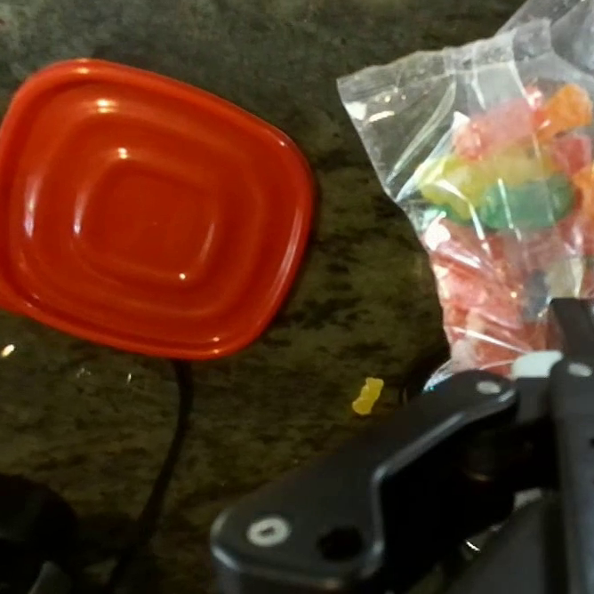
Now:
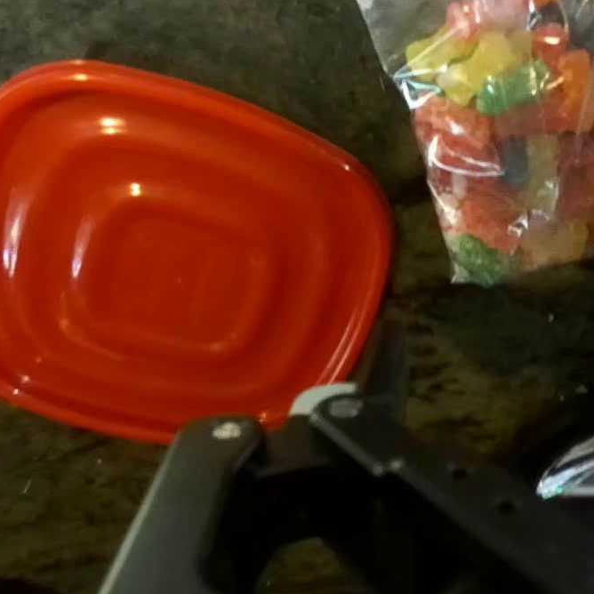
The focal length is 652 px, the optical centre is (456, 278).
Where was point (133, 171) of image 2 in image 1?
[122, 139]
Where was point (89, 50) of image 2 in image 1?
[94, 51]
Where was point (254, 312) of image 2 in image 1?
[211, 249]
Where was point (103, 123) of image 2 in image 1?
[102, 104]
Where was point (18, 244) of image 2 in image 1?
[36, 193]
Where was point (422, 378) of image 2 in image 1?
[341, 309]
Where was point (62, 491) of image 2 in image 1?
[58, 398]
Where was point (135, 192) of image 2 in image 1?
[123, 155]
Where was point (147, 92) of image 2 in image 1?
[135, 83]
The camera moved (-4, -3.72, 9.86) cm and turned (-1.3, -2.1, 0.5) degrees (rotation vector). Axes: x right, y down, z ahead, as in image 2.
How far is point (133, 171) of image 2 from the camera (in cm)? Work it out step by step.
Match in image 1: (122, 139)
Lens distortion: small
Corrected for the turn = (122, 139) rotated by (1.3, 2.1, -0.5) degrees = (149, 129)
Parallax in y = 129 - 171 = -42 px
Pixels from centre = 129 - 278 = -149 px
Depth = (focal length * move down - pixels from centre * move ahead) / parallax = (652 * (-3.72) - (-149) * 9.86) / (-42) = (-2425.44 - (-1469.14)) / (-42) = -956.3 / (-42) = 22.8 cm
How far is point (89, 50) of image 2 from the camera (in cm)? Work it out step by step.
Match in image 1: (94, 51)
Lens distortion: small
Corrected for the turn = (94, 51) rotated by (1.3, 2.1, -0.5) degrees = (120, 42)
Parallax in x = 120 - 89 = 31 px
Pixels from centre = 120 - 456 = -336 px
Depth = (focal length * move right - pixels from centre * move ahead) / parallax = (652 * (-4) - (-336) * 9.86) / 31 = (-2608 - (-3312.96)) / 31 = 704.96 / 31 = 22.7 cm
